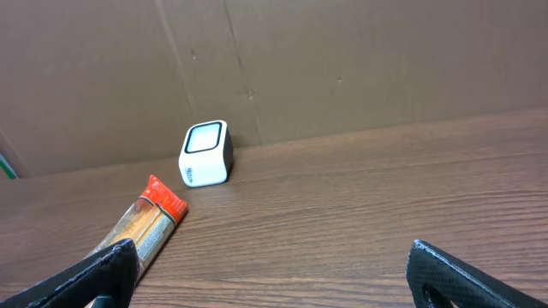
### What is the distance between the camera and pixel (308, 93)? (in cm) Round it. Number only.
60

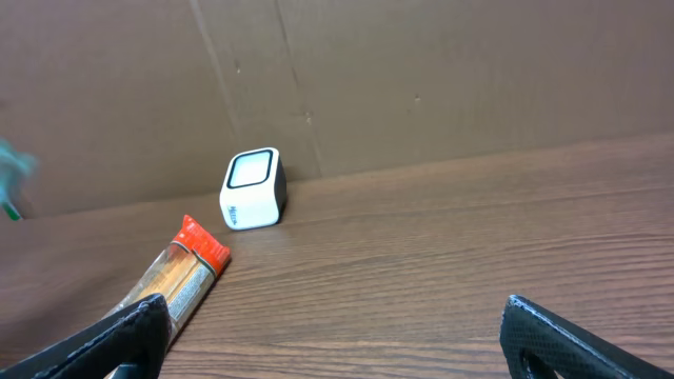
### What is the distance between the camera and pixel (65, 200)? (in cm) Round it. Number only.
83

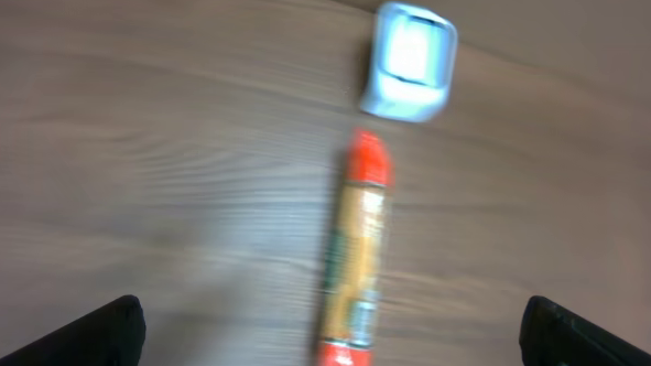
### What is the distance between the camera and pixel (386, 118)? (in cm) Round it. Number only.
51

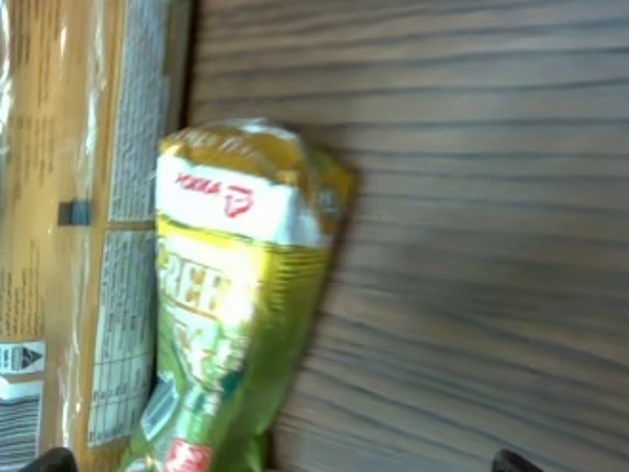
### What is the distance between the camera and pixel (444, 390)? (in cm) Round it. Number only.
20

